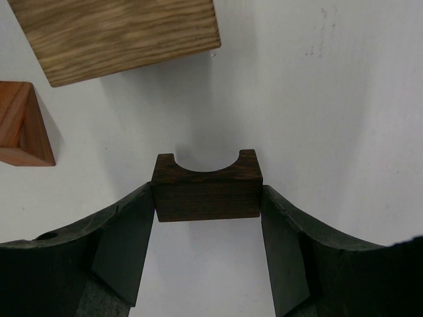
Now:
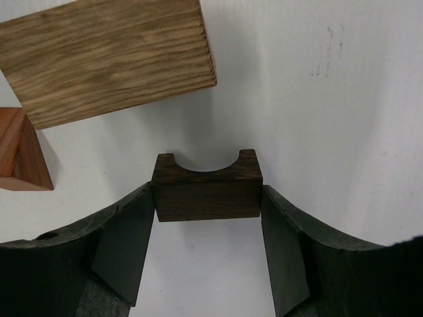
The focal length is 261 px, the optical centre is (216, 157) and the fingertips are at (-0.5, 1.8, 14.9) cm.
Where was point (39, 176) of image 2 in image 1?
[42, 150]
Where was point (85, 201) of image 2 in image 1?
[86, 178]
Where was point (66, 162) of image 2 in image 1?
[68, 135]
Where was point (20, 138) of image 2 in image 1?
[24, 111]
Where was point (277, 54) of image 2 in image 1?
[273, 33]
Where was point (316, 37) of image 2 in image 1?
[311, 17]
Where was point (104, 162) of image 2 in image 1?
[106, 138]
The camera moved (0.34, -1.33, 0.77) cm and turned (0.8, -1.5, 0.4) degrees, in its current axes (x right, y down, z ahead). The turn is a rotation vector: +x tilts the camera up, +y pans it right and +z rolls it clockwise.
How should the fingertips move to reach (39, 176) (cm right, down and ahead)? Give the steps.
Match in image 1: (42, 150)
Lens distortion: small
Without the rotation = (42, 150) rotated by (-0.8, 1.5, -0.4) degrees = (52, 155)
Disparity in y = 155 - 176 = -21 px
Pixels from centre = 155 - 157 = -2 px
Depth = (focal length × move down - pixels from centre × move ahead) / disparity = (261 × (-1.33) - (-2) × 0.77) / (-21) = (-347.13 - (-1.54)) / (-21) = -345.59 / (-21) = 16.5 cm
Right of the camera ≈ -11.4 cm
Down from the camera ≈ 1.2 cm
Offset = (right, down, depth) - fingertips = (-11.4, 1.2, 16.5) - (-0.5, 1.8, 14.9) = (-10.9, -0.6, 1.6) cm
Between the fingers? no
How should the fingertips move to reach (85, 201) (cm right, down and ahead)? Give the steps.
Match in image 1: (86, 178)
Lens distortion: small
Without the rotation = (86, 178) rotated by (-0.8, 1.5, -0.4) degrees = (94, 182)
Disparity in y = 182 - 201 = -19 px
Pixels from centre = 182 - 157 = 25 px
Depth = (focal length × move down - pixels from centre × move ahead) / disparity = (261 × (-1.33) - 25 × 0.77) / (-19) = (-347.13 - 19.25) / (-19) = -366.38 / (-19) = 19.3 cm
Right of the camera = (x - centre x) × depth / focal length = (85 - 216) × 19.3 / 261 = -9.7 cm
Down from the camera = (y - centre y) × depth / focal length = (201 - 157) × 19.3 / 261 = 3.3 cm
Offset = (right, down, depth) - fingertips = (-9.7, 3.3, 19.3) - (-0.5, 1.8, 14.9) = (-9.2, 1.5, 4.4) cm
Between the fingers? no
